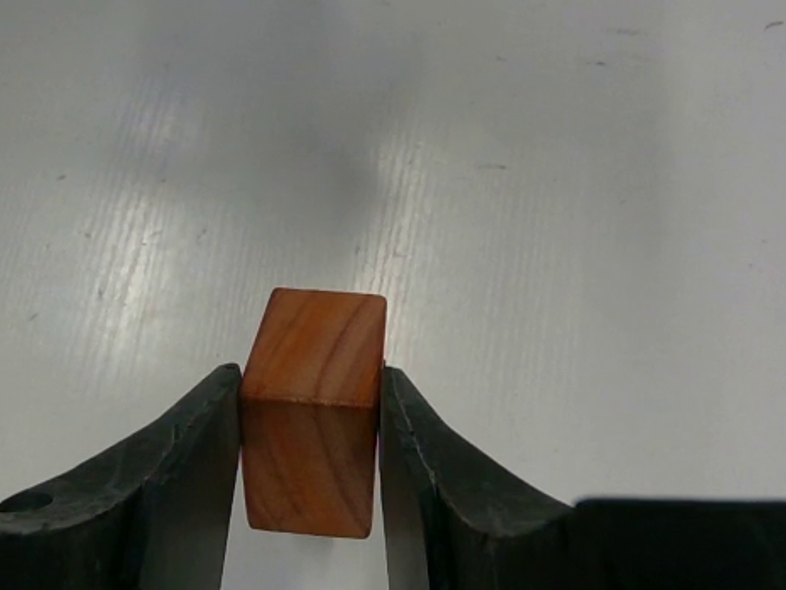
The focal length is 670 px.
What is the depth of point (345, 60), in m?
0.354
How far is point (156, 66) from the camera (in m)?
0.348
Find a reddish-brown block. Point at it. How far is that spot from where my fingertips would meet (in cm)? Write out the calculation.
Where the fingertips would meet: pixel (309, 383), depth ≈ 14.9 cm
Reddish-brown block: pixel (311, 431), depth ≈ 13.9 cm
Ahead = object depth - fingertip depth = 13.9 - 14.9 = -1.0 cm
Right of the fingertips ≈ 0.1 cm
Down from the fingertips ≈ 0.9 cm
Distance = sqrt(ahead^2 + right^2 + down^2) = sqrt((-1.0)^2 + 0.1^2 + 0.9^2) = 1.3 cm
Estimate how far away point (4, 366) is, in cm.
30.9
